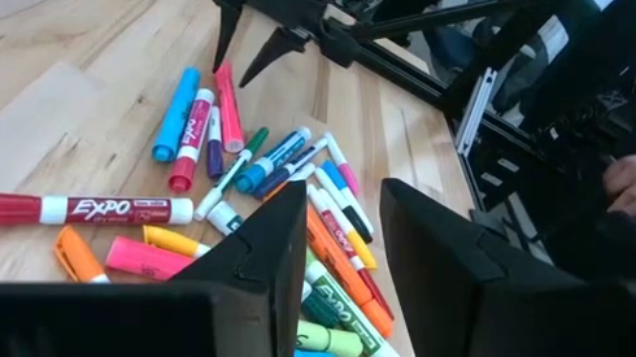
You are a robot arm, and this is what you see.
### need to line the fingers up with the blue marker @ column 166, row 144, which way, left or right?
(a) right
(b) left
(b)

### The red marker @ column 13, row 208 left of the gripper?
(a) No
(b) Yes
(b)

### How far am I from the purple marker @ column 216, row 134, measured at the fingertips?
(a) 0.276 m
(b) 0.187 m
(a)

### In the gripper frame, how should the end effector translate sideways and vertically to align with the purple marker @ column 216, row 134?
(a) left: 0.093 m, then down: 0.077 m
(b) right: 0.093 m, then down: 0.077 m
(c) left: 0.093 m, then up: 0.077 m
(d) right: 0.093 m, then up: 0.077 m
(a)

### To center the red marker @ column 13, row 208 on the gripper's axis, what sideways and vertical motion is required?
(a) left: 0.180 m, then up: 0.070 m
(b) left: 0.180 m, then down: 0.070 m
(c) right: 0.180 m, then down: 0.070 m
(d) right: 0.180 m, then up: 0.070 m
(b)

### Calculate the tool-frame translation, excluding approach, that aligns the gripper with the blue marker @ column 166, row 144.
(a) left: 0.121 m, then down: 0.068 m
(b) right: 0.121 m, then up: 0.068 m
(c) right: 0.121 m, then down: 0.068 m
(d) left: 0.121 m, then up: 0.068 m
(a)

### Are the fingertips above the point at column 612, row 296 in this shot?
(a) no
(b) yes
(b)

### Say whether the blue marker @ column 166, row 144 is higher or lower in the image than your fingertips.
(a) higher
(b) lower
(a)

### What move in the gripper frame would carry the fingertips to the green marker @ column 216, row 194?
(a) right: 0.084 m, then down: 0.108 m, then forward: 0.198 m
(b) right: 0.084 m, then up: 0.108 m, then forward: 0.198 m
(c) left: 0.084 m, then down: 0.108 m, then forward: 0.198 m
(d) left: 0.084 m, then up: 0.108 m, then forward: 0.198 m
(c)

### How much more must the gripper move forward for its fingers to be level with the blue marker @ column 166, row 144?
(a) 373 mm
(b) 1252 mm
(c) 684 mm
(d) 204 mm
(d)

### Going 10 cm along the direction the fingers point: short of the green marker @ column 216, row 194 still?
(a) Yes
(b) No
(a)

